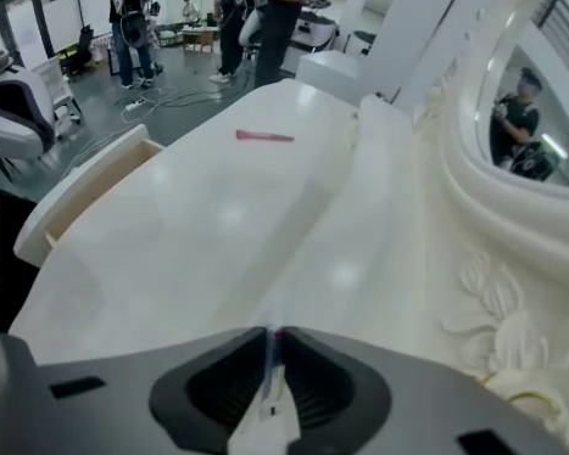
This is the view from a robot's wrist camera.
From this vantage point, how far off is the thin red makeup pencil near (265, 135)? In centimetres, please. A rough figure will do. ~36 centimetres
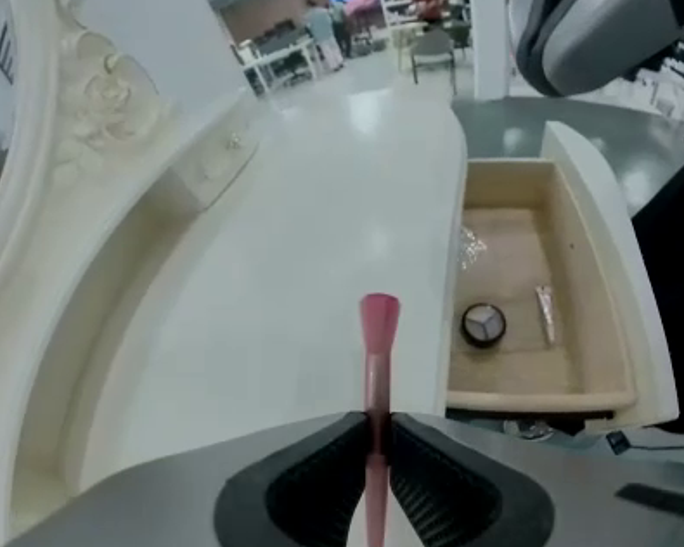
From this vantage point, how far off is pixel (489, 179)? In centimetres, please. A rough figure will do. ~34 centimetres
